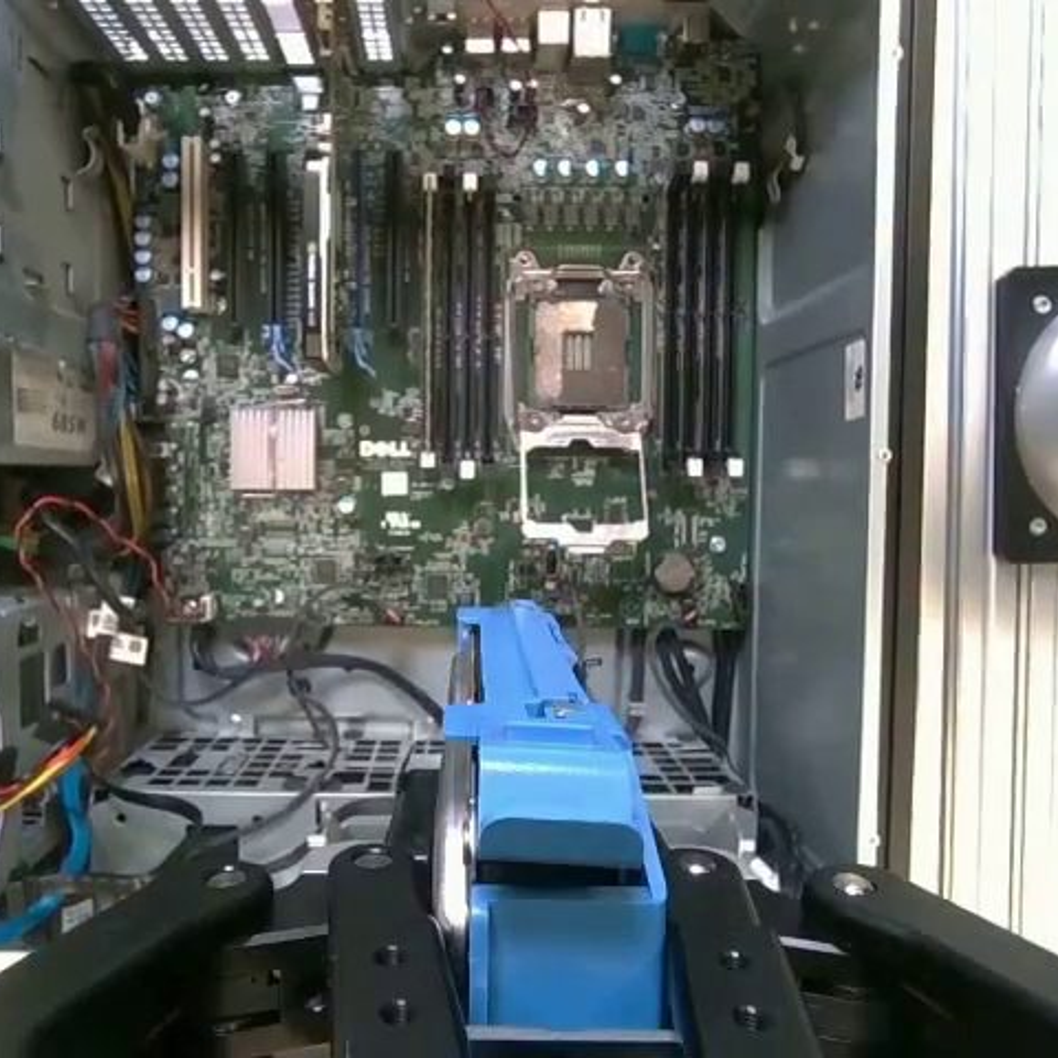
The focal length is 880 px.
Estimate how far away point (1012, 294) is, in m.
0.475
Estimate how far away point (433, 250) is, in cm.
45.0
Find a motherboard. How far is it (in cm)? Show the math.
Position in the image: (448, 292)
Opposite edges: (440, 622), (444, 47)
Size in pixels = √((444 − 440)² + (622 − 47)²) = 575 px
Actual size ≈ 29.7 cm
Depth = focal length × actual size ÷ size in pixels = 880 × 29.7 ÷ 575 = 45.5 cm
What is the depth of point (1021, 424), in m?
0.473
